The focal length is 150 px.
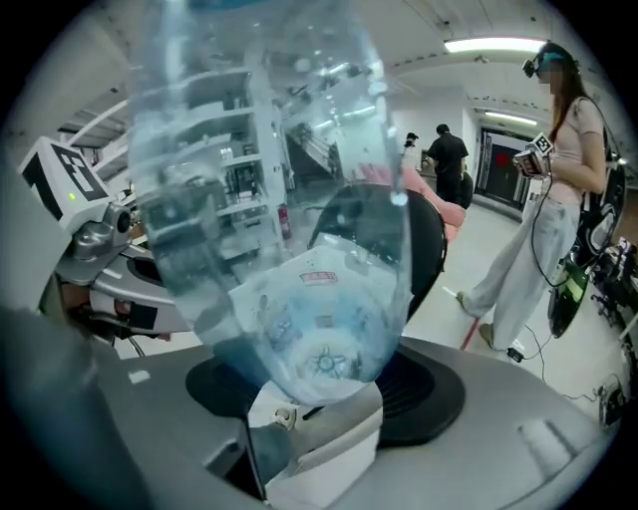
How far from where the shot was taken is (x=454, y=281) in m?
1.052

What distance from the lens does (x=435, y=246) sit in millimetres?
246

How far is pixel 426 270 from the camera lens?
0.840 feet

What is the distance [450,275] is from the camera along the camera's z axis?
1.117m

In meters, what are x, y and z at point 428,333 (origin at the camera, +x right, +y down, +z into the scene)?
(0.666, 0.451, 0.750)

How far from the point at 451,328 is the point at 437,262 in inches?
35.82

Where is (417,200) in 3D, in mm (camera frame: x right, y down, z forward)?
(214, -129, 283)

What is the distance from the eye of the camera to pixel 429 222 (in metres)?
0.259

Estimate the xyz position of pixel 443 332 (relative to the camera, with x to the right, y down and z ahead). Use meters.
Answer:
(0.772, 0.454, 0.729)

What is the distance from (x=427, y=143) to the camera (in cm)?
252.9

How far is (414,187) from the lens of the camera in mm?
1112

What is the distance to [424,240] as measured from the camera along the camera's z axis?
0.872 feet

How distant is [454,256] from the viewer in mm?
1334
